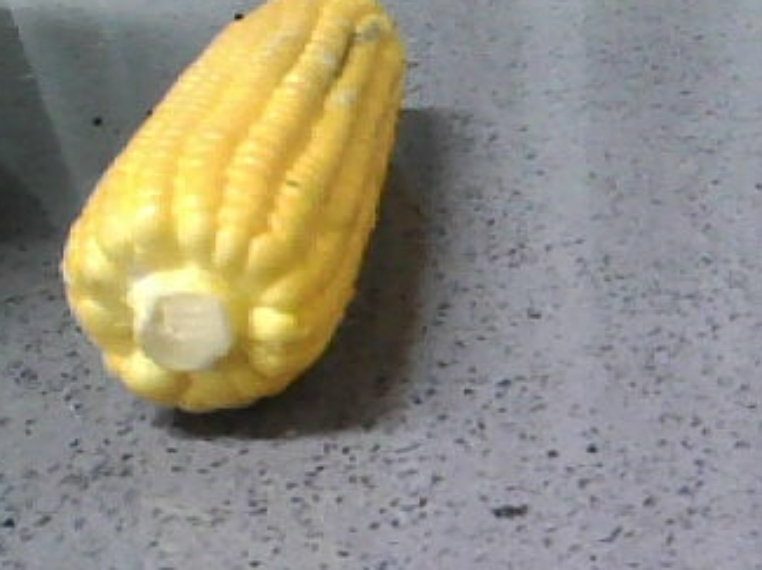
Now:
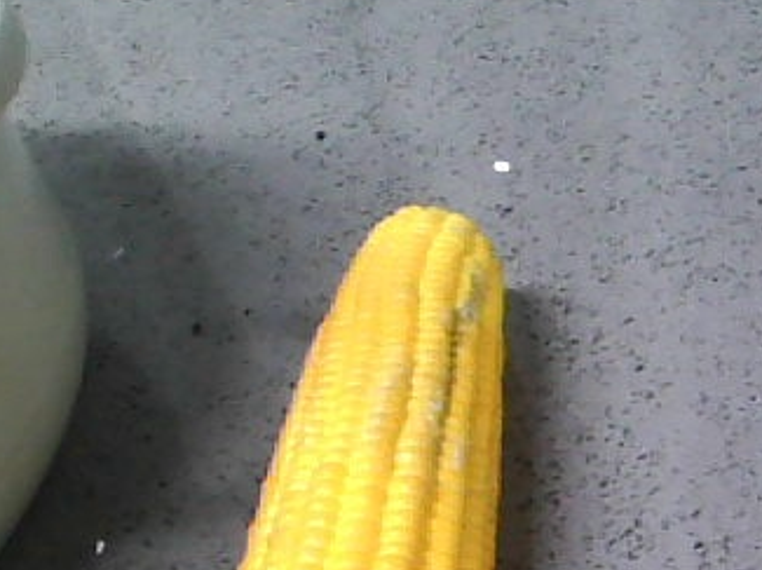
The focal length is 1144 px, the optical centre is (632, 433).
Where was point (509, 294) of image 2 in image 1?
[411, 111]
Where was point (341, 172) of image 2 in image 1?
hidden
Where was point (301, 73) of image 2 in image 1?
out of view
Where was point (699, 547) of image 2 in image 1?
[583, 260]
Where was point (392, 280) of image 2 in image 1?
[295, 0]
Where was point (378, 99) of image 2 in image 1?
hidden
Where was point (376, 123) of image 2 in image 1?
hidden
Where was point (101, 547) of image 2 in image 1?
out of view
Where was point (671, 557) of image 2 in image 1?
[555, 264]
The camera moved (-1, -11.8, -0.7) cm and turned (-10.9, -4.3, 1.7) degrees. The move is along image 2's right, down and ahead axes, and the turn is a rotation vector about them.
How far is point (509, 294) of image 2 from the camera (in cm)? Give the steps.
Same point in image 1: (411, 111)
Lens distortion: small
Corrected for the turn = (411, 111) rotated by (10.9, 4.3, -1.7) degrees = (473, -128)
Disparity in y = -128 − 294 = -422 px
Pixels from centre = -128 − 433 = -561 px
Depth = (focal length × move down − pixels from centre × move ahead) ÷ disparity = (1144 × (-11.8) − (-561) × (-0.7)) ÷ (-422) = (-13499.2 − 392.7) ÷ (-422) = -13891.9 ÷ (-422) = 32.9 cm
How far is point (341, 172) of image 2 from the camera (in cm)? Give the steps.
Same point in image 1: hidden, so can't triangulate
Estimated depth ≈ 37.7 cm
